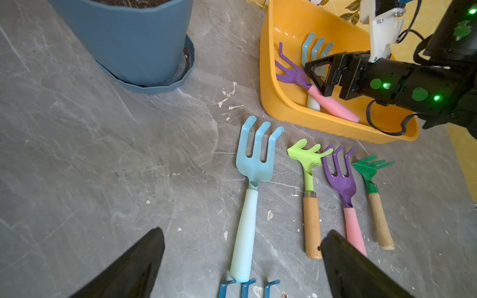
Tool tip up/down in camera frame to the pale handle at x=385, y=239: down
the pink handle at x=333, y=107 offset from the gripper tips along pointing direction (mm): 231
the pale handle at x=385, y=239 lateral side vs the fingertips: right
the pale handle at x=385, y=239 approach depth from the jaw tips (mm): 125
